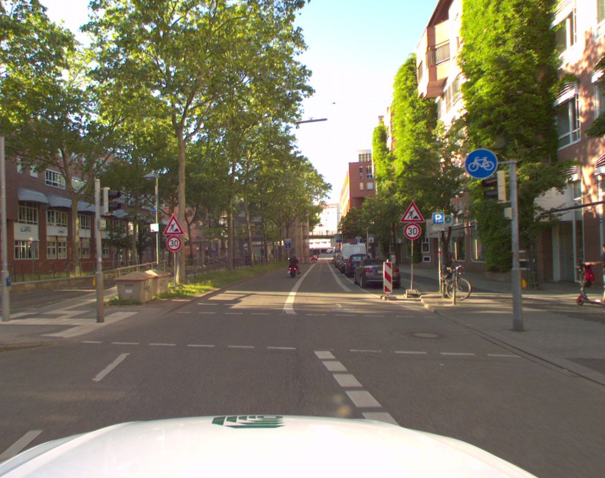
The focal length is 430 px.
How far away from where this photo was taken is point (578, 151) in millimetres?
20041

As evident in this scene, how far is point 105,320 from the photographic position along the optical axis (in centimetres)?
952

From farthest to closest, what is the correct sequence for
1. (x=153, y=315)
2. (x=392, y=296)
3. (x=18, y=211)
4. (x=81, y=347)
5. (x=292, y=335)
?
(x=18, y=211)
(x=392, y=296)
(x=153, y=315)
(x=292, y=335)
(x=81, y=347)

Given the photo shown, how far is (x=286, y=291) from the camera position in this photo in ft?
60.0

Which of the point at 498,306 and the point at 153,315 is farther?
the point at 498,306

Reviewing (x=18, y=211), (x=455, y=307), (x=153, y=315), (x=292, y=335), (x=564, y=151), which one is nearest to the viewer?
(x=292, y=335)

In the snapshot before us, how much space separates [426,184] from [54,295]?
71.1ft

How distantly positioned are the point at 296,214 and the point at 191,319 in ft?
212

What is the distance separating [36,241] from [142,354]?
4759cm

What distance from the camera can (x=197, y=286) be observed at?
18.6 meters

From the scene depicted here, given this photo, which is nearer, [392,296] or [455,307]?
[455,307]

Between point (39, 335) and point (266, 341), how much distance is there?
444cm

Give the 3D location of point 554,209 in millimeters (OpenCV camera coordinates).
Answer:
(8991, -1026, 17382)

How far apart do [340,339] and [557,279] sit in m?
17.3

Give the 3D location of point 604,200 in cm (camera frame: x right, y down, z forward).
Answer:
(994, -123, 1626)

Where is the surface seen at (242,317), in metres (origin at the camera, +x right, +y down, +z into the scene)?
(-1.54, 1.91, 10.51)

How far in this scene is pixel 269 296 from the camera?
16048mm

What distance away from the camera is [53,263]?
48.0 m

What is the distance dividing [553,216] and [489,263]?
682 centimetres

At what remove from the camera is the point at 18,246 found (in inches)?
1660

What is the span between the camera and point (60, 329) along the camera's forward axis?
845 cm

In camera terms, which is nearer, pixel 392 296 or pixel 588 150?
pixel 392 296

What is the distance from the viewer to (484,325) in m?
9.76
